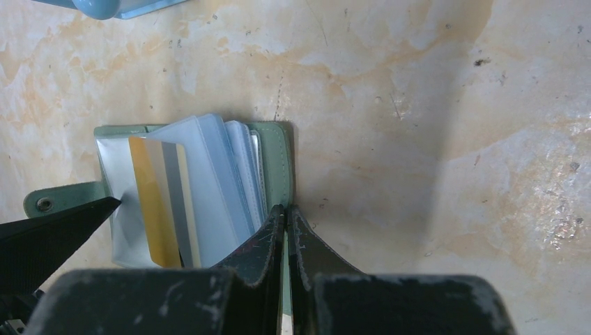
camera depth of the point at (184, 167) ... 16.1 centimetres.
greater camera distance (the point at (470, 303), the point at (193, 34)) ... The point at (193, 34).
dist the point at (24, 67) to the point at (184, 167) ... 20.6 centimetres.
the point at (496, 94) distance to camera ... 10.2 centimetres.
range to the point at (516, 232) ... 10.8 centimetres.
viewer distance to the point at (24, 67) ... 24.9 centimetres.
